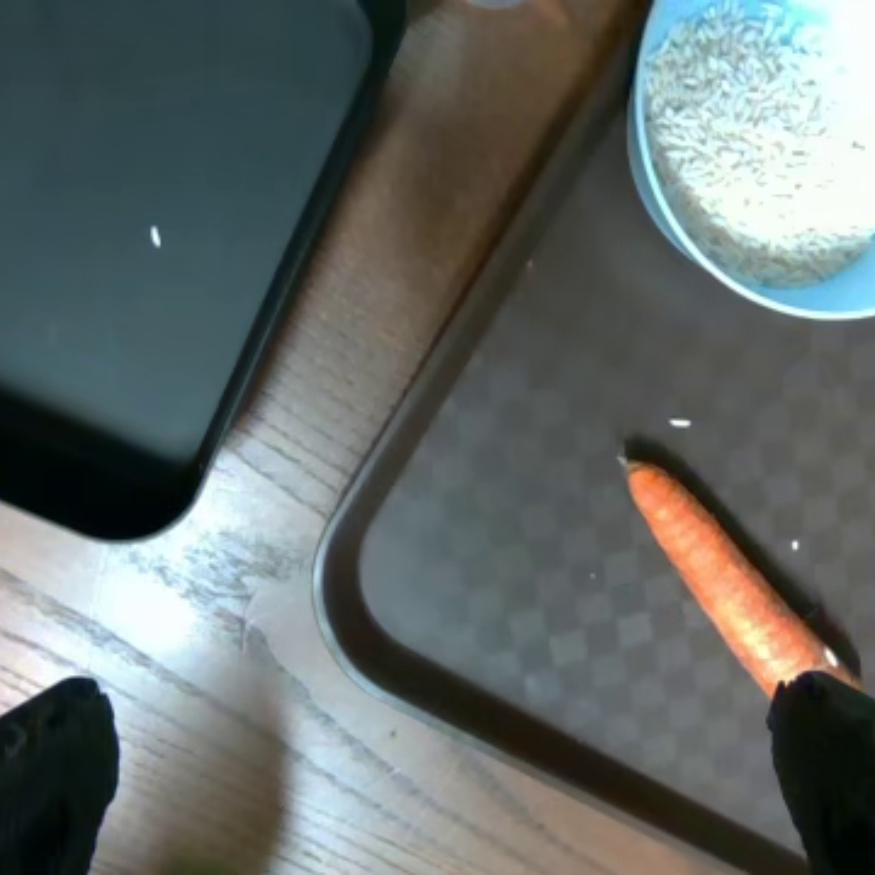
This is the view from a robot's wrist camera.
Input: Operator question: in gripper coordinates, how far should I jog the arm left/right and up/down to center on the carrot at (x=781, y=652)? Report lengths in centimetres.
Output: right by 11.5 cm; down by 10.9 cm
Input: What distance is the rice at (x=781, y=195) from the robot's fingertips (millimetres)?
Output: 214 mm
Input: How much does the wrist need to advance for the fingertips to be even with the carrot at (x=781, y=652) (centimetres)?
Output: 13.6 cm
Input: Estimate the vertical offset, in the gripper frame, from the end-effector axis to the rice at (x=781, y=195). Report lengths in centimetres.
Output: up by 3.3 cm
